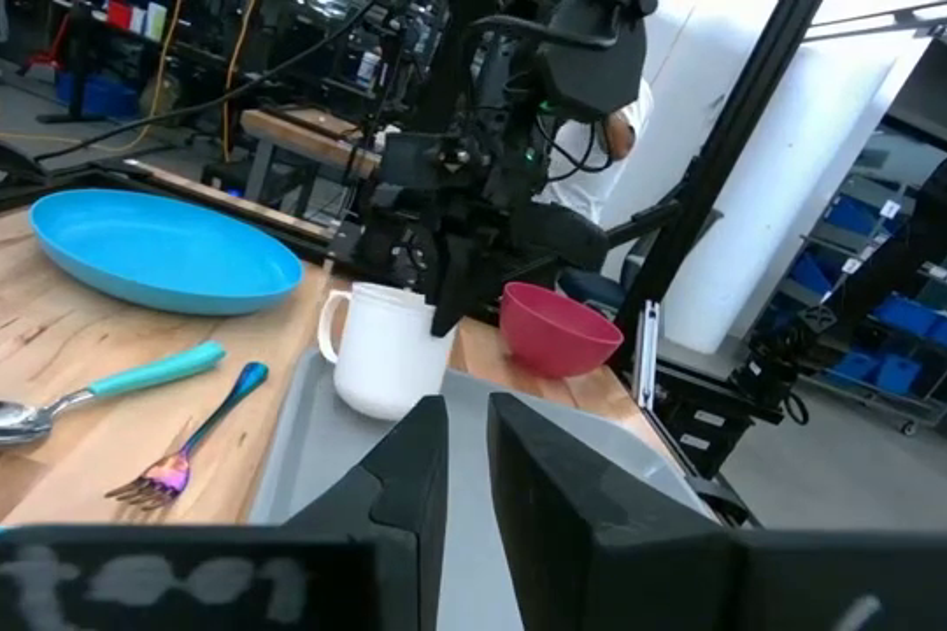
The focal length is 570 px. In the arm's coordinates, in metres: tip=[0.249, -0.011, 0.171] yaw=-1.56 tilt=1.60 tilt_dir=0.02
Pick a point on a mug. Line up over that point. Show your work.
Mug: at (391, 353)
Where the gripper would land: below the picture
Error right in the picture ≈ 0.005 m
Error up in the picture ≈ 0.301 m
Picture right, in the arm's axes = (cos(yaw), sin(yaw)) = (cos(-1.56), sin(-1.56)) = (0.011, -1.000)
Picture up, in the arm's axes = (-sin(yaw), cos(yaw)) = (1.000, 0.011)
Move = error right × picture right + error up × picture up = 0.005 × (0.011, -1.000) + 0.301 × (1.000, 0.011) = (0.301, -0.002) m
Target = tip + move = (0.249, -0.011) + (0.301, -0.002) = (0.550, -0.013) m
Distance to move = √(0.301² + (-0.002)²) = 0.301 m
Lined up before moving (within 0.02 m)? 0.301 ≥ 0.02, so no
